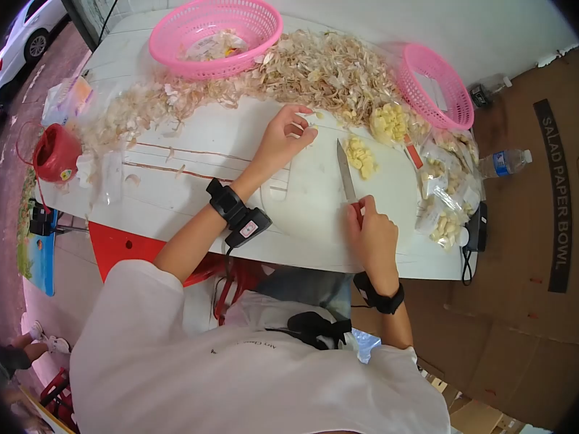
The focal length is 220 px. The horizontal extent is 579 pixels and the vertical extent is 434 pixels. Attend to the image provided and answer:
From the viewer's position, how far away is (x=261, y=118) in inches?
14.52

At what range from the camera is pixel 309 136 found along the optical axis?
311 millimetres

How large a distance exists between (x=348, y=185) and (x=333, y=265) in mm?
139

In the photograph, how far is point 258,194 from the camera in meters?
0.357

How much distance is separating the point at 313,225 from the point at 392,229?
0.129 m

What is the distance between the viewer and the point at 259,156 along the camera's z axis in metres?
0.305

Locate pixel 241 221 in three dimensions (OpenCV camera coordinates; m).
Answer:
(-0.069, 0.007, 0.314)

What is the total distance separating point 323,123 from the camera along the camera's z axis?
39.2 cm

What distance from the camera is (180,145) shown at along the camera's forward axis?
1.112ft

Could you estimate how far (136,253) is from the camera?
1.647ft

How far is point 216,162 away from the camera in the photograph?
13.76 inches

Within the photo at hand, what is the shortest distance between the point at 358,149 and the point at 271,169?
0.181 meters

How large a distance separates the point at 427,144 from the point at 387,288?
354mm

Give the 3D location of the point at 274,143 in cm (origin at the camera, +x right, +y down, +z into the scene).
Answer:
(-2.1, -10.4, 30.4)

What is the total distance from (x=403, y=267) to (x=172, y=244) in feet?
1.365

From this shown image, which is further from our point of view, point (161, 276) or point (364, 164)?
point (364, 164)

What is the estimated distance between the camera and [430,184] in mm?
406

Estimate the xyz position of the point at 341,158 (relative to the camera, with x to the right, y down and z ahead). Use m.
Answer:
(0.091, -0.104, 0.377)

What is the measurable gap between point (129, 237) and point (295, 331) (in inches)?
19.75
